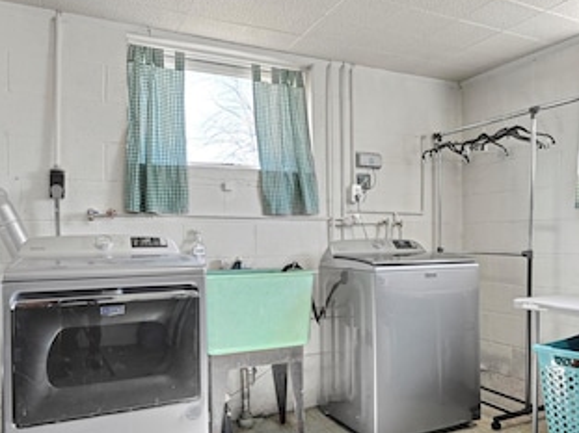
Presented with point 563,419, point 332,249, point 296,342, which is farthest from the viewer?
point 332,249

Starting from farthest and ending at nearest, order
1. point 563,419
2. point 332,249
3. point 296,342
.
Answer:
point 332,249 > point 296,342 > point 563,419

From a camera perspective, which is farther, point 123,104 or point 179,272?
point 123,104

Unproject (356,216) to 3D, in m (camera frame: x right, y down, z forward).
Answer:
(0.45, 0.01, 3.51)

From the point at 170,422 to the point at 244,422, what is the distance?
0.93 meters

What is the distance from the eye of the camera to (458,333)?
9.30 ft

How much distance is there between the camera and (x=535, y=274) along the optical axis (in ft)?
10.3

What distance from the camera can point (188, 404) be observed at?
2.25 m

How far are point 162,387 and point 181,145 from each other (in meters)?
1.38

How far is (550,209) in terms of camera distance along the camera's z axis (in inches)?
119

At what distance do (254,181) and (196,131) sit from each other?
43 cm

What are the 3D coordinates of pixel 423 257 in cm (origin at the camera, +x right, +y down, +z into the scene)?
(75, 23, 290)

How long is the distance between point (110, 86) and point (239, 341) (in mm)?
1494

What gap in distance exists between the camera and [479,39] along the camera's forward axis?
9.93 ft

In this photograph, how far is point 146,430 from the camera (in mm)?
2202

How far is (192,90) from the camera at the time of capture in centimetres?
332

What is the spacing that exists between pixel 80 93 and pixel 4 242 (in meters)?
0.82

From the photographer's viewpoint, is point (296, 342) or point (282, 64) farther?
point (282, 64)

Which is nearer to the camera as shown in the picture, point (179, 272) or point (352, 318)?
point (179, 272)

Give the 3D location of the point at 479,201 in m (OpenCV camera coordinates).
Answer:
(1.33, -0.10, 3.63)

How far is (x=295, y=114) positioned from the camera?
337 centimetres

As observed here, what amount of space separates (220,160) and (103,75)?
2.39ft

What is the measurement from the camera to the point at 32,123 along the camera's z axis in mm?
2955
